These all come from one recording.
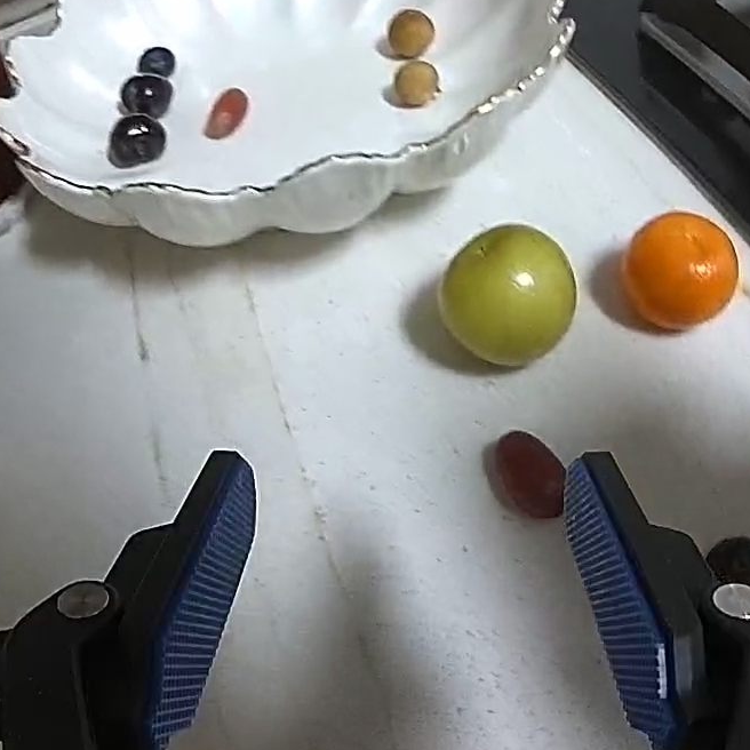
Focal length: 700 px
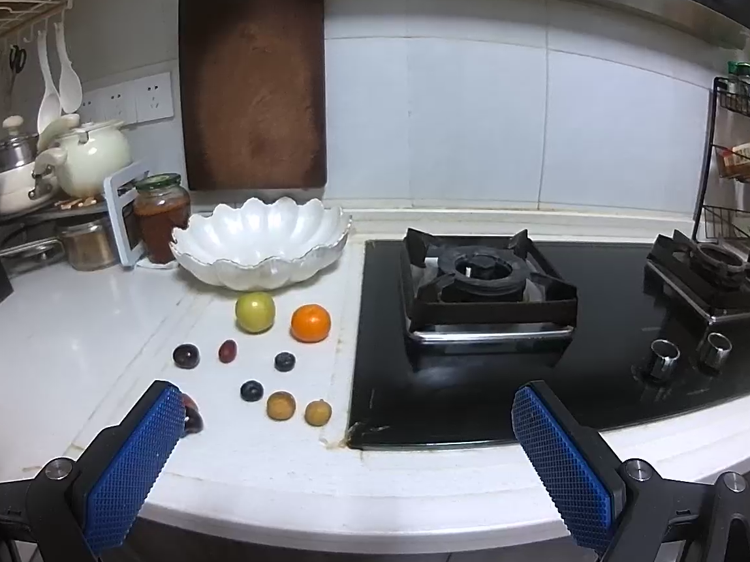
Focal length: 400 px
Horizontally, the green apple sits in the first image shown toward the right.
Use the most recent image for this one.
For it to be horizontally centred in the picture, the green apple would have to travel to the right.
